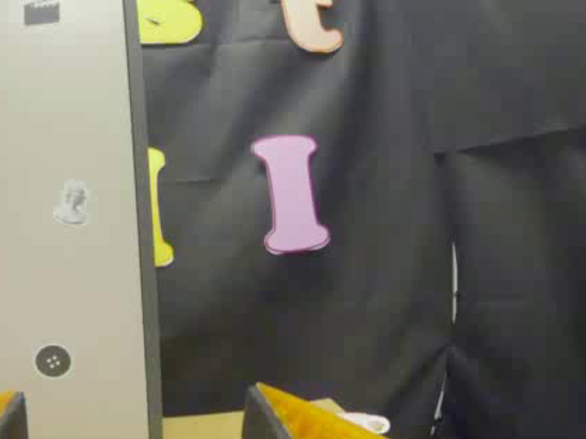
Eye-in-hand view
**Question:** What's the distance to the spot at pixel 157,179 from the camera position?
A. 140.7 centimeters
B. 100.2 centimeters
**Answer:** B. 100.2 centimeters

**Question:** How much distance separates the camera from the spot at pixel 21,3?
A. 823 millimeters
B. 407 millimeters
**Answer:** B. 407 millimeters

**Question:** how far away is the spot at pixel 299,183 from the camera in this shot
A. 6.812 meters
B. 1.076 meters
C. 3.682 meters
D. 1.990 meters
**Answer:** B. 1.076 meters

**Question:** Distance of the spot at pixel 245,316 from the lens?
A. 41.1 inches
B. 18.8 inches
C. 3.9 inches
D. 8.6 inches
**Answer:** A. 41.1 inches

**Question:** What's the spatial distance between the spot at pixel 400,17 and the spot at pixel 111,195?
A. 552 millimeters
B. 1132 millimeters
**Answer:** B. 1132 millimeters

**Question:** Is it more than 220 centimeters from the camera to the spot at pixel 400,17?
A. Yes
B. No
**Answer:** B. No

